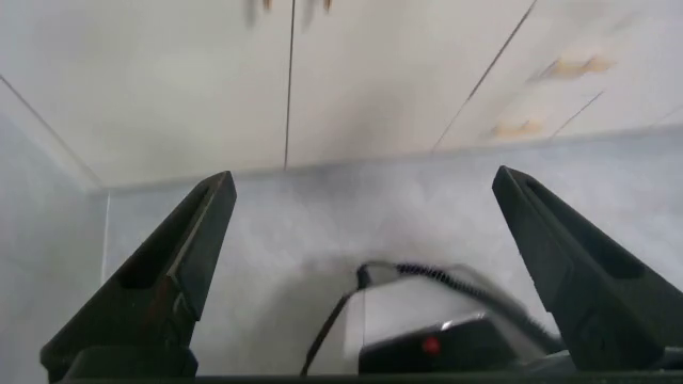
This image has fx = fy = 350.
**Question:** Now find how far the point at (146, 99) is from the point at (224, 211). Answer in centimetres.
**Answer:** 48.2 centimetres

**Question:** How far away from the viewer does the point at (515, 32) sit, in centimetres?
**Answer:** 61.7 centimetres

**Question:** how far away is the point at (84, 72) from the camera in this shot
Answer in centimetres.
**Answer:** 48.1 centimetres

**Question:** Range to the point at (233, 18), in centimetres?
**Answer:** 46.4 centimetres

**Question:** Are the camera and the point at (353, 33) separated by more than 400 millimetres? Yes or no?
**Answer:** yes

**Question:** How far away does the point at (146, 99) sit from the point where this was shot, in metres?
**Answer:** 0.550 metres

